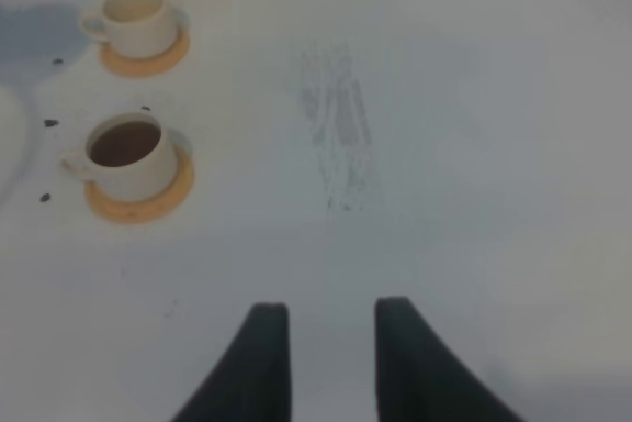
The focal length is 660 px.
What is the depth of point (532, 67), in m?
0.484
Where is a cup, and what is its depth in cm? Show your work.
Location: (134, 20)
Edge pixels: (109, 43), (167, 2)
Size in pixels = sqrt((167 - 109)^2 + (43 - 2)^2) = 71 px
Real size ≈ 5.5 cm
Distance = focal length * real size / size in pixels = 660 * 5.5 / 71 = 51.1 cm
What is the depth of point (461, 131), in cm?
44.9
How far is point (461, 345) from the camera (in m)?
0.350
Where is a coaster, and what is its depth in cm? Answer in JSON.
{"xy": [154, 208], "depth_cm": 42.2}
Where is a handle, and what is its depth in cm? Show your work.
Location: (90, 15)
Edge pixels: (87, 12), (96, 40)
Size in pixels = sqrt((96 - 87)^2 + (40 - 12)^2) = 29 px
Real size ≈ 2.2 cm
Distance = focal length * real size / size in pixels = 660 * 2.2 / 29 = 50.1 cm
